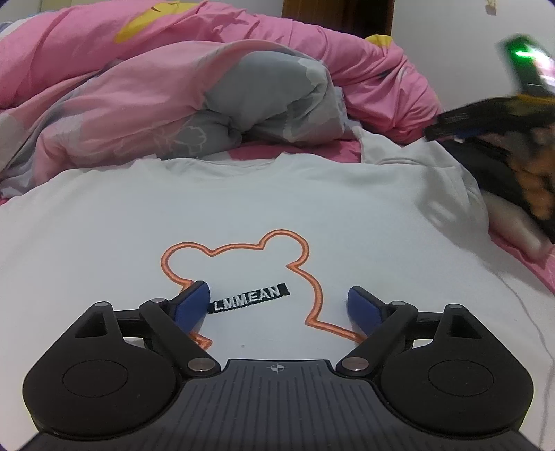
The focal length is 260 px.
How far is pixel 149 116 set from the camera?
248 millimetres

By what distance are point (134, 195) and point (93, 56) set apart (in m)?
0.221

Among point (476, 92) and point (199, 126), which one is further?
point (476, 92)

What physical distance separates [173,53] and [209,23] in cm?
10.5

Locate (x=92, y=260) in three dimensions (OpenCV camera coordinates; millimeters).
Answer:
(-140, 25, 158)

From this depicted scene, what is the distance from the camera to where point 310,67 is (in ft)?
0.897

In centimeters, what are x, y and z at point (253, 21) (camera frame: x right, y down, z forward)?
(-4.2, -34.8, 33.5)

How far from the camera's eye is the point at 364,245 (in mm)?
201

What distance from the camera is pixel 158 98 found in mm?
241

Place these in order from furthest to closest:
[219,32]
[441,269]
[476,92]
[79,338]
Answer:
[476,92] > [219,32] > [441,269] > [79,338]

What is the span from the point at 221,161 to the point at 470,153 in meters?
0.423

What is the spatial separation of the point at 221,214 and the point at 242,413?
0.190m

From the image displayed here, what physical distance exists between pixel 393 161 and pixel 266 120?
0.187m

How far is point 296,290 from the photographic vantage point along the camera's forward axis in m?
0.155

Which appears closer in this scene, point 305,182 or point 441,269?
point 441,269

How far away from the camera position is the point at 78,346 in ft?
0.183

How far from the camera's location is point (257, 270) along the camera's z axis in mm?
169

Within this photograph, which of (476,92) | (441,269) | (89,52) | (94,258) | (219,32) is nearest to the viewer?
(94,258)

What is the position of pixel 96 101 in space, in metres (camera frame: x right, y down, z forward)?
(-0.207, -0.145, 0.217)

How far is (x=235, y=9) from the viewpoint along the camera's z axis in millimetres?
315

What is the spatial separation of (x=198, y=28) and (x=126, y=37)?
10.7 cm

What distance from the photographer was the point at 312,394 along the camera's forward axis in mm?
51
